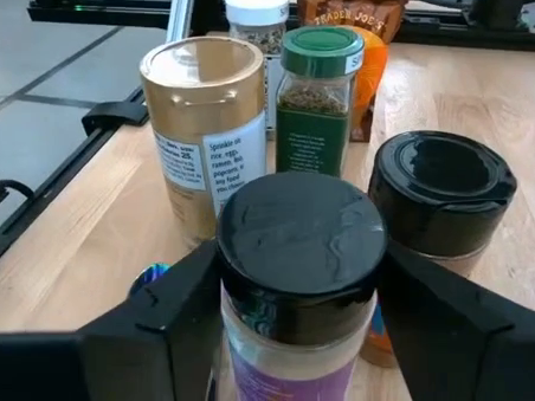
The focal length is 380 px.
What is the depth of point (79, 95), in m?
2.15
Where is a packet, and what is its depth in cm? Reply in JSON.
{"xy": [356, 2], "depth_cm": 25.5}
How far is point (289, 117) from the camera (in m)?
0.22
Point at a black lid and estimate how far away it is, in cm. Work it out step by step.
Pixel: (301, 234)
Edges: (275, 339), (317, 174)
Span in pixels = sqrt((317 - 275)**2 + (339 - 174)**2) = 170 px
Actual span ~ 4.7 cm
Distance = focal length * actual span / span in pixels = 380 * 4.7 / 170 = 10.5 cm
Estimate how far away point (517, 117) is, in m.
0.34
